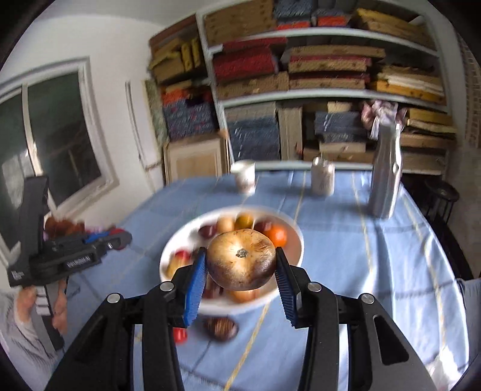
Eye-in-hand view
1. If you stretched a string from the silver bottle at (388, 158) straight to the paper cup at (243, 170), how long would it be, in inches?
14.8 inches
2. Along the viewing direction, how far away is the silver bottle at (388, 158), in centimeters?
27.6 centimeters
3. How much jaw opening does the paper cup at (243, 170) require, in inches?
2.3 inches
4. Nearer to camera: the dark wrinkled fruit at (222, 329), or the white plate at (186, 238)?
the dark wrinkled fruit
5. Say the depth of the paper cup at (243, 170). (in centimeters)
51.7 centimeters
